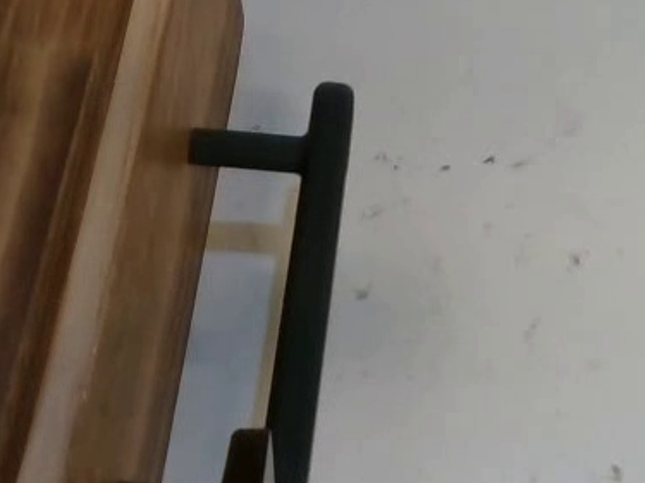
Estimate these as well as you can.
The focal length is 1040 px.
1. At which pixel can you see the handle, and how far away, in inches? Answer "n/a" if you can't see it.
x=303, y=325, 13.1 inches
